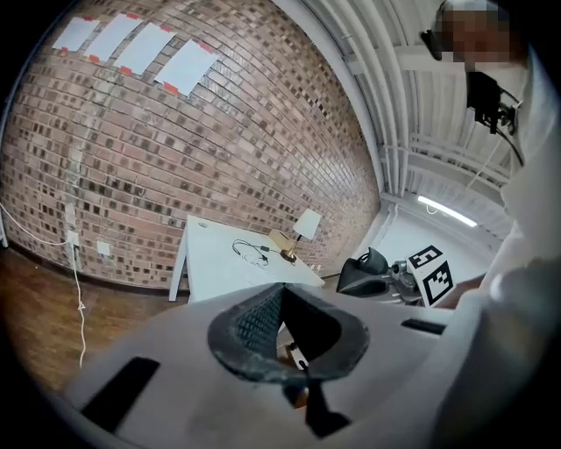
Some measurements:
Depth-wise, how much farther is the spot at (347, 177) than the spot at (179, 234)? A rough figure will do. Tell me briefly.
84 cm behind.
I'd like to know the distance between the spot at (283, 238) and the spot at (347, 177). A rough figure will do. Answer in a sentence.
It comes to 120 cm.
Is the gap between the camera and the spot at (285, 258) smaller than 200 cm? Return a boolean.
true
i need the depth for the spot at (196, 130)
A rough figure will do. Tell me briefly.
Looks like 54 cm.
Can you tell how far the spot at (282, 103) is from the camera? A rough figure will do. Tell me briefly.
Looks like 72 cm.
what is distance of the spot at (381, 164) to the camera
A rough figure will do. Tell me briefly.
Depth: 214 cm.
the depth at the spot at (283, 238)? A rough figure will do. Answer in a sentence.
It's roughly 105 cm from the lens.
